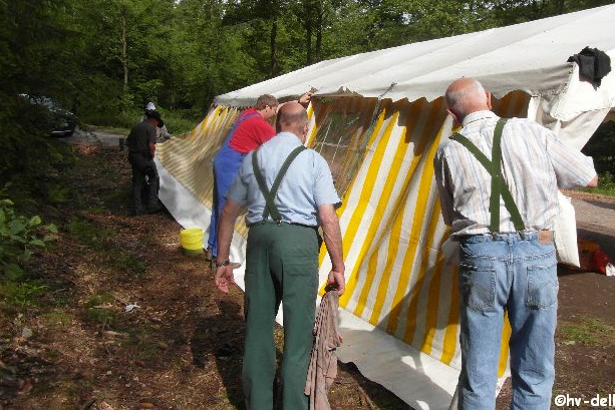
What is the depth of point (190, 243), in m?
6.816
